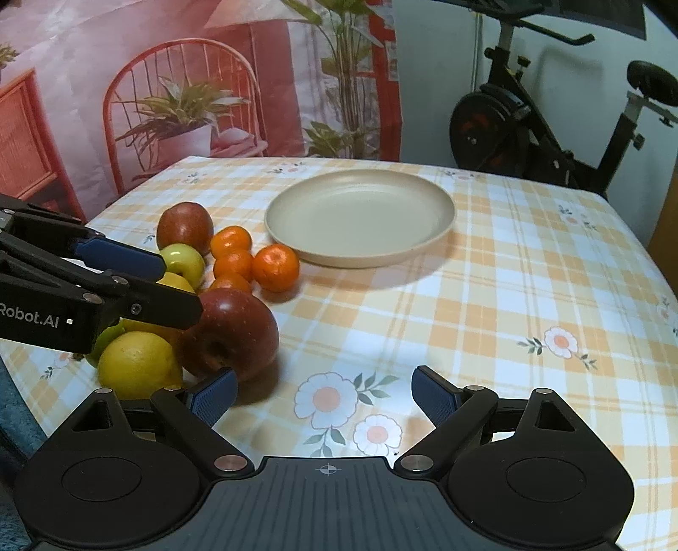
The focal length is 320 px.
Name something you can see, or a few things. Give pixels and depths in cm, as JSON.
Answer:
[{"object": "printed backdrop", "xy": [170, 106], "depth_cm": 59.8}]

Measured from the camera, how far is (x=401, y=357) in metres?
0.203

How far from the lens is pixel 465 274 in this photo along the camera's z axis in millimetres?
255

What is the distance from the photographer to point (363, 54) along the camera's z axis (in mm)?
758

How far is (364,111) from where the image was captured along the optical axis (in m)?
0.885

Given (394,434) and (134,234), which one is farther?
(134,234)

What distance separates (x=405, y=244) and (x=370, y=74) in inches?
33.11

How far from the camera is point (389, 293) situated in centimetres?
24.9

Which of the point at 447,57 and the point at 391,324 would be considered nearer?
the point at 391,324

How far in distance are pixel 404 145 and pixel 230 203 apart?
1.218 m

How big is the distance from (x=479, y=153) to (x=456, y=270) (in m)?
1.230

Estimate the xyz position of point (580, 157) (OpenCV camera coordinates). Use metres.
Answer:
(1.070, -0.584, 0.899)

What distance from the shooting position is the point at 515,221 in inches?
12.28

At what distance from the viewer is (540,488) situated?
0.040 meters

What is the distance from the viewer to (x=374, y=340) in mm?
217

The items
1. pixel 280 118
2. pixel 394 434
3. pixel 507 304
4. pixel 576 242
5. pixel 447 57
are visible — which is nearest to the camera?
pixel 394 434

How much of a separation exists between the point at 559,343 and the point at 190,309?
24.6cm

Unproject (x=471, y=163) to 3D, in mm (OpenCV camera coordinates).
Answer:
(673, -611, 1249)
